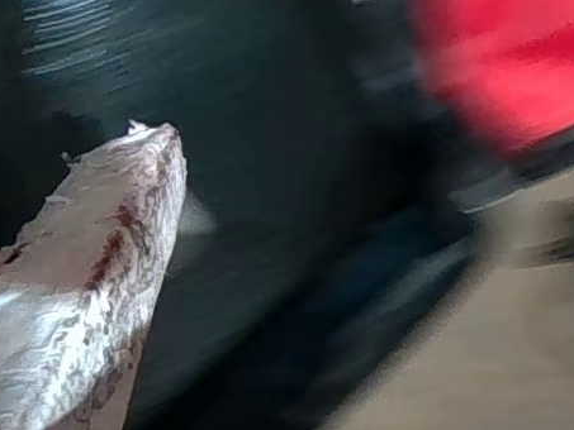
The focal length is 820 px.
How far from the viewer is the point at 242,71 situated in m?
0.218

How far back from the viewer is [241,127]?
221mm

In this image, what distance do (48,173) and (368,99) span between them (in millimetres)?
87

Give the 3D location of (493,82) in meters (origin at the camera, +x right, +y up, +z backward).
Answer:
(0.060, 0.038, -0.231)

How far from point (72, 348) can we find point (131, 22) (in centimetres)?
13.5

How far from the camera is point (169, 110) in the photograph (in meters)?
0.212

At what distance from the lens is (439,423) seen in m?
0.477

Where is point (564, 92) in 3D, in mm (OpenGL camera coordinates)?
(81, 36, -229)

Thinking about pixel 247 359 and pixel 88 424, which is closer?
pixel 88 424

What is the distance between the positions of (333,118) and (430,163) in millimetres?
33

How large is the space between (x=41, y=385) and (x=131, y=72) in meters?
0.138

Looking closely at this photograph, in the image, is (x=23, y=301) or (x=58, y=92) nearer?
(x=23, y=301)

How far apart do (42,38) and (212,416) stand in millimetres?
103

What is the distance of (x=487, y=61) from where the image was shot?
229mm

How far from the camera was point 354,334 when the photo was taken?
0.756ft

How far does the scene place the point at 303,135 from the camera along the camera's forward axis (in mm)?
229

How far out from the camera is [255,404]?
222 mm

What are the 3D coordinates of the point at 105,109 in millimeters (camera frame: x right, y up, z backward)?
(-42, 25, -204)

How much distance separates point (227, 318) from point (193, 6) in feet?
0.274

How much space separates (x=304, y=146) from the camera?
9.06 inches
